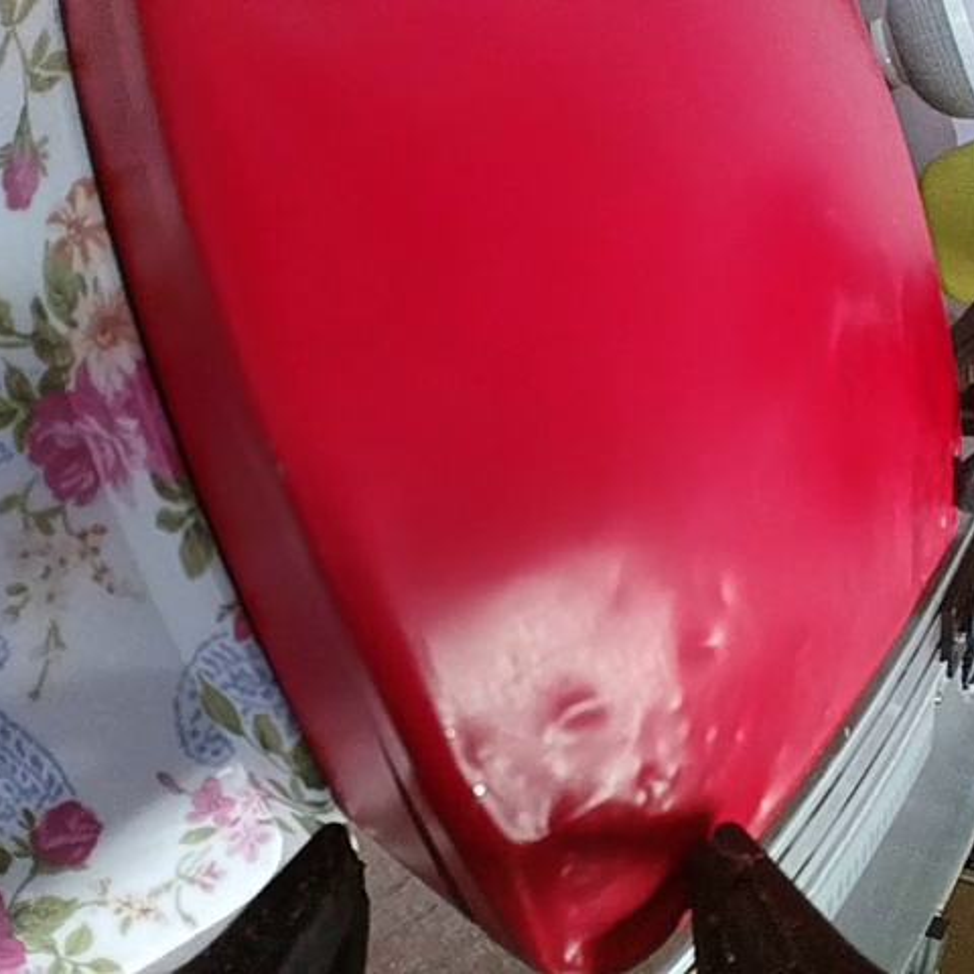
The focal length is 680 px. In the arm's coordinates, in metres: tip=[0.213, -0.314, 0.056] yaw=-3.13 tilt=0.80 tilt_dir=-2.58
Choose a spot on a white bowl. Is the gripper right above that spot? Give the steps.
White bowl: pixel (924, 39)
Spot straight below the gripper: (528, 859)
Gap right in the picture ≈ 0.306 m
Gap up in the picture ≈ 0.313 m
Picture right, in the arm's axes = (cos(yaw), sin(yaw)) = (cos(-3.13), sin(-3.13)) = (-1.000, -0.012)
Picture up, in the arm's axes = (-sin(yaw), cos(yaw)) = (0.012, -1.000)
Move = gap right · picture right + gap up · picture up = 0.306 · (-1.000, -0.012) + 0.313 · (0.012, -1.000) = (-0.302, -0.317) m
Target = tip + move = (0.213, -0.314) + (-0.302, -0.317) = (-0.089, -0.631) m
Length of the move = √((-0.302)² + (-0.317)²) = 0.438 m
Lined up (within 0.02 m)? 0.438 ≥ 0.02, so no
